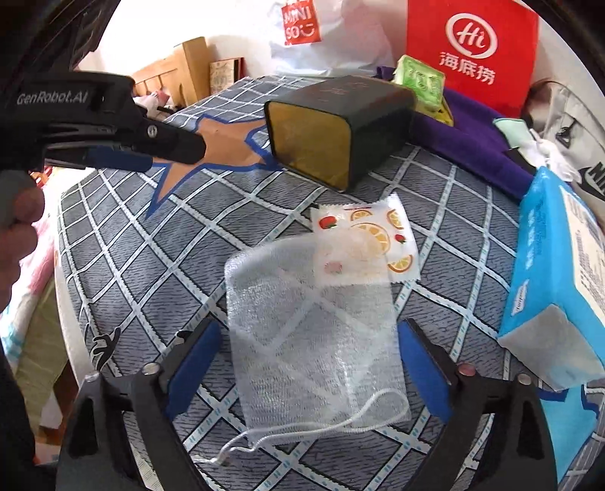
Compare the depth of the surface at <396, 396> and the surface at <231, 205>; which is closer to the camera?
The surface at <396, 396>.
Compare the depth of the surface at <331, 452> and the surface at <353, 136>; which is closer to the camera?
The surface at <331, 452>.
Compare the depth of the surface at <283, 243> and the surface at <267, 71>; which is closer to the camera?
The surface at <283, 243>.
